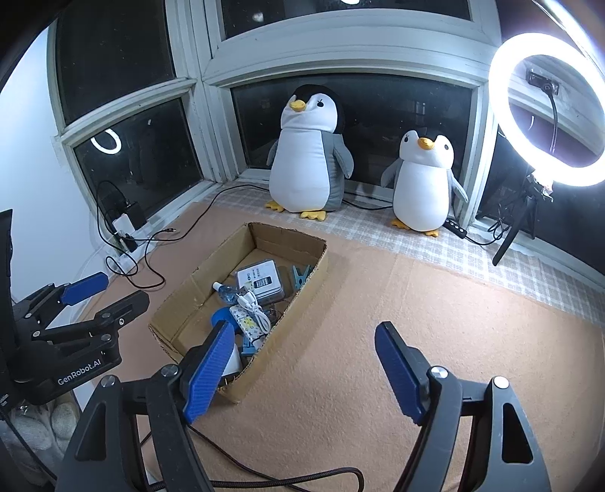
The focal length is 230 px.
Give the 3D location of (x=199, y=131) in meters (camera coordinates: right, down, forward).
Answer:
(-0.324, -0.407, 0.588)

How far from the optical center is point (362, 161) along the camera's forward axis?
536 millimetres

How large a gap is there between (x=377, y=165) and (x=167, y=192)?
612 mm

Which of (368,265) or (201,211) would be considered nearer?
(368,265)

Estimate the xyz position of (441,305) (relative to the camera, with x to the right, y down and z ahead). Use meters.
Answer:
(0.219, 0.068, 0.322)

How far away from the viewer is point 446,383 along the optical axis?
0.208ft

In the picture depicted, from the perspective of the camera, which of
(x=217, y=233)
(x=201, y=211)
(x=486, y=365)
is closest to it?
(x=486, y=365)

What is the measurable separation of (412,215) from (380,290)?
0.579 feet

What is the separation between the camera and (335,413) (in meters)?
0.236

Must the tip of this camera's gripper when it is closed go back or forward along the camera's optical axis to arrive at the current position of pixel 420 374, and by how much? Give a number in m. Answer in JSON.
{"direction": "back", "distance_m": 0.057}

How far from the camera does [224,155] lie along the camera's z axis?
2.186 feet

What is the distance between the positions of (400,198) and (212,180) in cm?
60.3

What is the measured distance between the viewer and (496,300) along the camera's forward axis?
0.305m

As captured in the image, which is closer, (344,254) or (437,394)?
(437,394)

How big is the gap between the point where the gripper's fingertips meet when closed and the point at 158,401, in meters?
0.089

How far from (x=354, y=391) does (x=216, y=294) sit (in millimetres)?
271

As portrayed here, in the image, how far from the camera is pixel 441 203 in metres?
0.383

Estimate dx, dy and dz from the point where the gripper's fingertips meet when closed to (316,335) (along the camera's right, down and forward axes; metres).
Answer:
(0.016, 0.066, 0.188)

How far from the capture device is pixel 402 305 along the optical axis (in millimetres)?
334

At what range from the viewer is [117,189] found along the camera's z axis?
0.413 m

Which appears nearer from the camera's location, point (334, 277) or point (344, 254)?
point (334, 277)

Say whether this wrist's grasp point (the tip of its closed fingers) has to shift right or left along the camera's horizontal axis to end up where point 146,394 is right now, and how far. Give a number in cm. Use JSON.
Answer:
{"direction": "left", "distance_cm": 5.6}

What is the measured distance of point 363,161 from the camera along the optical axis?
1.756 feet

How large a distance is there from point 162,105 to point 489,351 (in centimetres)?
93.2

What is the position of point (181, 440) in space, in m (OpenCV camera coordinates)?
(-0.034, 0.049, 0.044)

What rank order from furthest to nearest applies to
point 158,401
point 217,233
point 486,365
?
1. point 217,233
2. point 486,365
3. point 158,401

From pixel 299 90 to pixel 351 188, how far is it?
282 mm
